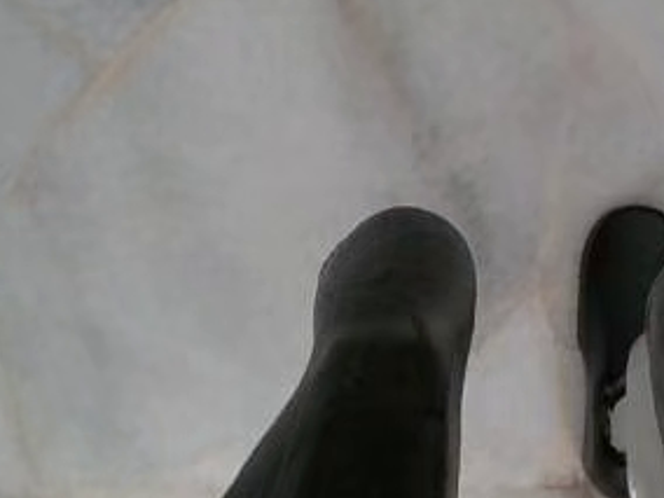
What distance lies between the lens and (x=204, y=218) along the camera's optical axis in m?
0.66

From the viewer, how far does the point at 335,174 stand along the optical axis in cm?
63.7

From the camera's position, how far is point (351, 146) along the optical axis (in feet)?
2.08

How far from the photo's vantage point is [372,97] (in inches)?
24.68

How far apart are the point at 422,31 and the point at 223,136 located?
14.8cm

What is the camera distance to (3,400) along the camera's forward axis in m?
0.70

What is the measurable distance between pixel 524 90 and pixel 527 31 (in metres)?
0.04

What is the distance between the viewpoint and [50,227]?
2.233ft

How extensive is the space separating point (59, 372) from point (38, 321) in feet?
0.12

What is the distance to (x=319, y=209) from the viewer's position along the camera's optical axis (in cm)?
64.1

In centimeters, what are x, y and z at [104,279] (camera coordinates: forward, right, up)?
(67.7, -15.1, -2.1)

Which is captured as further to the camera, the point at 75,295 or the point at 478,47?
the point at 75,295

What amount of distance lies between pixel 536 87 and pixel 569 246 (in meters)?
0.11

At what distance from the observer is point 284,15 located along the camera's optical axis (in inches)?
24.94

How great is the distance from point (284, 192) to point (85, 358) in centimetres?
17.9

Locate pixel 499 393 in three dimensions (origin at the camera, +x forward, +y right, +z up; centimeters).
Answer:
(62.9, 11.1, -9.7)

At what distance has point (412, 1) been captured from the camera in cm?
61.6

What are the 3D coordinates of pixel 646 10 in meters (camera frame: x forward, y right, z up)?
(0.587, 0.200, 0.153)

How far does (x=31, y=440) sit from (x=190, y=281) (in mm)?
159
